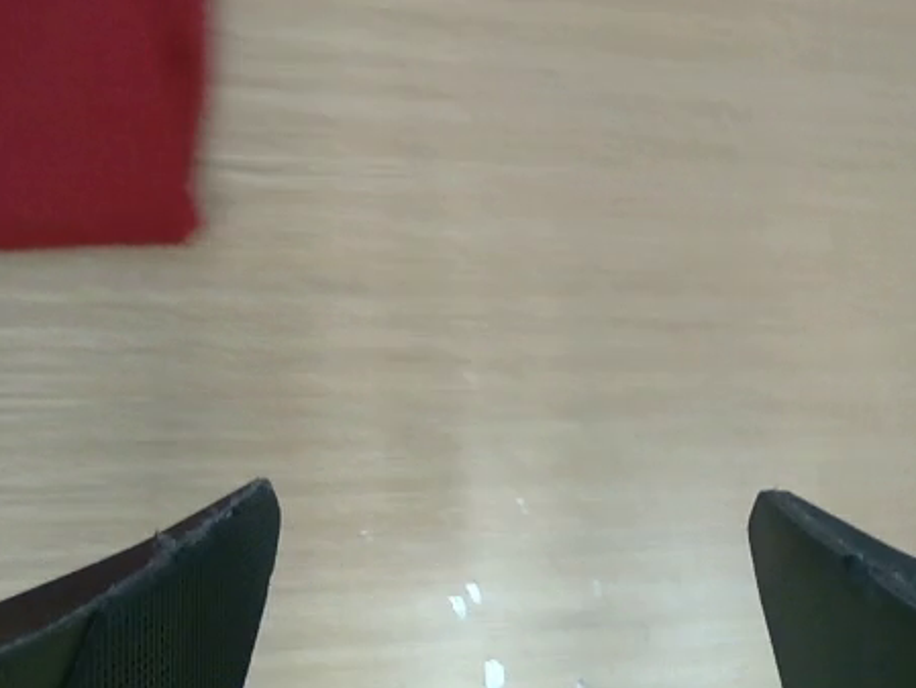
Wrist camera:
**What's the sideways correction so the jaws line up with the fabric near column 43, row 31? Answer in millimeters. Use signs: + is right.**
-234

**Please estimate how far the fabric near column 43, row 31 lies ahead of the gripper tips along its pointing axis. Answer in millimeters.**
305

